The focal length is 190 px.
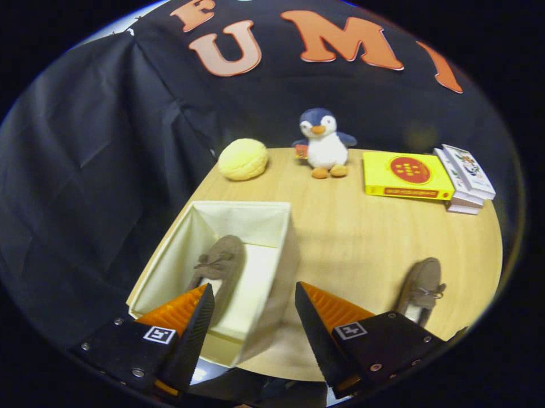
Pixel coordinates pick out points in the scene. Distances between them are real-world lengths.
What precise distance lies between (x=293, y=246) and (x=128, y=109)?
34.87 inches

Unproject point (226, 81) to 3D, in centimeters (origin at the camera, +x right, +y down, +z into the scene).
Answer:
(-18.3, -62.6, 63.4)

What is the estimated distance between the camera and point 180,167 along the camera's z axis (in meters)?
0.84

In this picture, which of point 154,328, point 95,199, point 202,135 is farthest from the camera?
point 202,135

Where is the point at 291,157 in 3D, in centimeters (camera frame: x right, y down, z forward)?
(7.3, -19.8, 66.7)

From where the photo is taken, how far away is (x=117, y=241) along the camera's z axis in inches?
19.94

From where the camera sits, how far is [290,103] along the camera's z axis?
64.2 centimetres

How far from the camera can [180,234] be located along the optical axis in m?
0.30

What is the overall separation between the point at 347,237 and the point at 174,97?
957mm

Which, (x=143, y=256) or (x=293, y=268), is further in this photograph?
(x=143, y=256)

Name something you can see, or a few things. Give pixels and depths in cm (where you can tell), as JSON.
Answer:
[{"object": "plush penguin", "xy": [324, 143], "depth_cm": 49.1}, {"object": "yellow book", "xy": [405, 175], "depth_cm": 41.0}, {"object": "open box", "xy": [276, 266]}, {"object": "tabletop", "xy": [355, 238], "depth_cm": 38.5}]

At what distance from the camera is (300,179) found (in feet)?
1.86

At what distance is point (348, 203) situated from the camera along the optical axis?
459 millimetres

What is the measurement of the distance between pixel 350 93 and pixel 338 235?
55.8 centimetres

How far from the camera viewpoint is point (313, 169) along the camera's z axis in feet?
1.93

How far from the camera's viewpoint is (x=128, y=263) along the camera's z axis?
0.53 metres

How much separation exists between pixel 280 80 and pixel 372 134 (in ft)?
1.36
